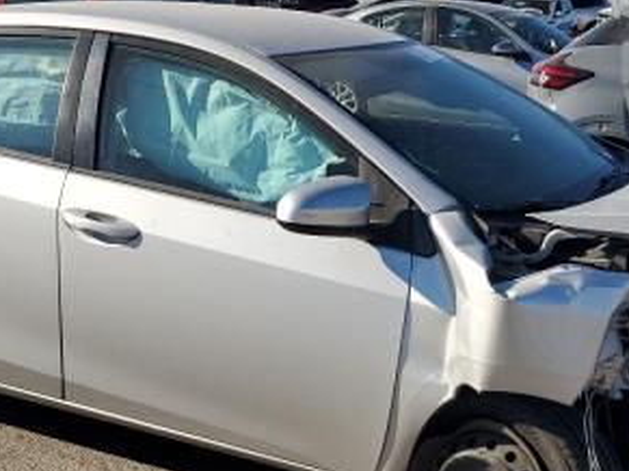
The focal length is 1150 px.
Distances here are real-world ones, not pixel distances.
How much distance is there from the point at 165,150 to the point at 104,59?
428mm

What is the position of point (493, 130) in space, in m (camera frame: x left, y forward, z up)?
(-0.65, 4.21, 0.38)

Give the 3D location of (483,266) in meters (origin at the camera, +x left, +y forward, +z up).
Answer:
(-0.47, 3.22, -0.09)

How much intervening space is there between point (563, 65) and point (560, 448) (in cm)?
540

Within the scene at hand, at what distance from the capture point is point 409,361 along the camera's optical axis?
332 cm

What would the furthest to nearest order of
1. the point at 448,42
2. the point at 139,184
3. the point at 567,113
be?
1. the point at 448,42
2. the point at 567,113
3. the point at 139,184

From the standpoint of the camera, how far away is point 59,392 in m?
4.02

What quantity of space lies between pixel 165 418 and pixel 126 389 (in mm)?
167

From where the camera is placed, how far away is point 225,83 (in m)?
3.77

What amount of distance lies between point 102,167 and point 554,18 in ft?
77.5

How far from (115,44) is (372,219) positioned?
1198 millimetres

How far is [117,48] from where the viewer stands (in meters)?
3.98

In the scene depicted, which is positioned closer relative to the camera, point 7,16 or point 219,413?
point 219,413

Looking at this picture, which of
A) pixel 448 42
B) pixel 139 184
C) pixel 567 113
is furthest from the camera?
pixel 448 42

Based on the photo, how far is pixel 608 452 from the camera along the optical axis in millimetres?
3222

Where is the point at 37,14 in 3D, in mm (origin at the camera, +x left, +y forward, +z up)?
(1012, 4255, 808)

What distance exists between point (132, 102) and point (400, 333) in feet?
4.21

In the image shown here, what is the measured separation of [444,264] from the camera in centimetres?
330

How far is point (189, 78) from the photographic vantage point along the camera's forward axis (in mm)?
3836

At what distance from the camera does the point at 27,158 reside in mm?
4015

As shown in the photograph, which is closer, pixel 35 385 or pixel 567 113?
pixel 35 385

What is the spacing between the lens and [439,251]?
3320 mm
